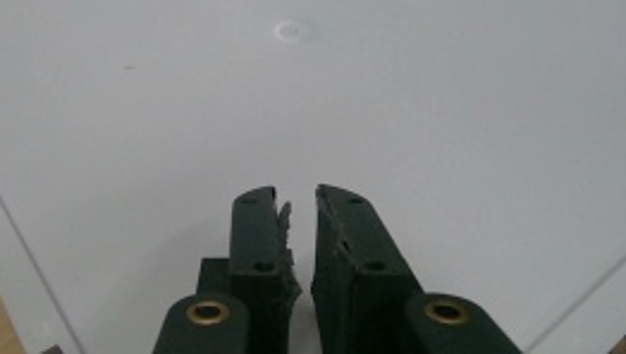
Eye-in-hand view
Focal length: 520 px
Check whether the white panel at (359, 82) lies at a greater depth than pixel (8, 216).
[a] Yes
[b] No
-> [a] Yes
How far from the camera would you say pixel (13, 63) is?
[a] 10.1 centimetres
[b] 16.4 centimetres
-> [b] 16.4 centimetres
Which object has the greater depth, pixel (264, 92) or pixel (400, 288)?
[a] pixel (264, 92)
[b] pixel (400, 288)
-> [a] pixel (264, 92)
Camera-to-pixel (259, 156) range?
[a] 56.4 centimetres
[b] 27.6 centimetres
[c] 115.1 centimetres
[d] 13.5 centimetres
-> [d] 13.5 centimetres
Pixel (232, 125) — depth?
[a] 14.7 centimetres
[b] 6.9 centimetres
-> [a] 14.7 centimetres
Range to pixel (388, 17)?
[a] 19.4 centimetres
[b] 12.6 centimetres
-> [a] 19.4 centimetres
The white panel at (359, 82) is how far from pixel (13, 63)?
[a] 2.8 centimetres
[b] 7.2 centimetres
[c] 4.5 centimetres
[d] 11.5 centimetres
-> [d] 11.5 centimetres
